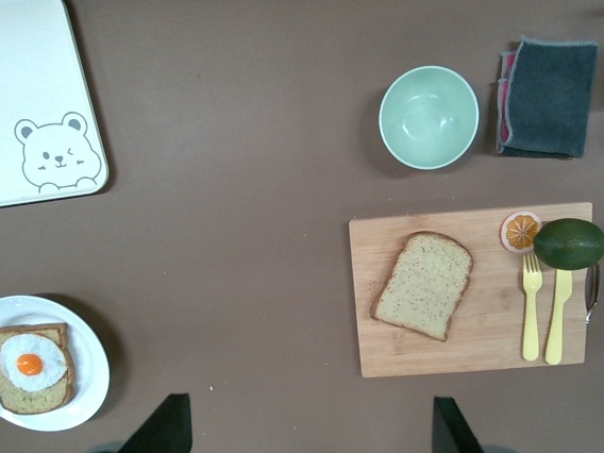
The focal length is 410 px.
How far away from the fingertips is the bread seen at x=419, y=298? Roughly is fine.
approximately 44 centimetres
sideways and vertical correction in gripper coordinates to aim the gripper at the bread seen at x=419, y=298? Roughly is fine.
12 centimetres right / 5 centimetres down
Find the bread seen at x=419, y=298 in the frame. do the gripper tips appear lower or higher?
lower
